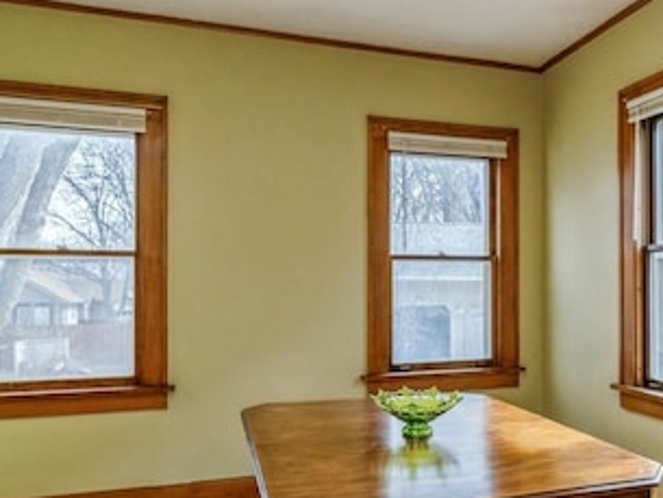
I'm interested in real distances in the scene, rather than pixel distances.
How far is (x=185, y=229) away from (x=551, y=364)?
7.56 feet

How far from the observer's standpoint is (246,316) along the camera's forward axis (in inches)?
150

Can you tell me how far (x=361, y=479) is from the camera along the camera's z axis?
157cm

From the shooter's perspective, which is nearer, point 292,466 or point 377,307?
point 292,466

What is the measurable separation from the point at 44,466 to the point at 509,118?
3.27 metres

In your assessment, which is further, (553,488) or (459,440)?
(459,440)

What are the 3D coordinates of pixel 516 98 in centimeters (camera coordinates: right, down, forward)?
(120, -95, 420)

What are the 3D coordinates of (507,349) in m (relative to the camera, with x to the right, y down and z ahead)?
(1.12, 0.64, 4.04)

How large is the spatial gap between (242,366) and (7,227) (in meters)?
1.33

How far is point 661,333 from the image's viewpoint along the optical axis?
311cm

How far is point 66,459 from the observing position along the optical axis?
3.59 meters

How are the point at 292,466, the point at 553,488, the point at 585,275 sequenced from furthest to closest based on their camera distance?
the point at 585,275 > the point at 292,466 > the point at 553,488

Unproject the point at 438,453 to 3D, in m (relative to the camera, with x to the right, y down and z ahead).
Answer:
(0.30, 0.57, 1.78)

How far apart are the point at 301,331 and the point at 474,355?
3.62ft

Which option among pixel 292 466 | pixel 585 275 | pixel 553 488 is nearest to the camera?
pixel 553 488

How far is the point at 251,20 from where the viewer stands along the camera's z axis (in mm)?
3790

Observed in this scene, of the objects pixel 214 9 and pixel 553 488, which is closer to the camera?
pixel 553 488

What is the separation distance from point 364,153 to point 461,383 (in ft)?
4.93

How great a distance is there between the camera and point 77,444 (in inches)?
142

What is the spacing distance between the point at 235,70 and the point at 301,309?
4.44 ft

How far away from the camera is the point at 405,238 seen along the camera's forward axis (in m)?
4.02

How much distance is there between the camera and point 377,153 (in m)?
3.99

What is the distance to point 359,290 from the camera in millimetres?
3905
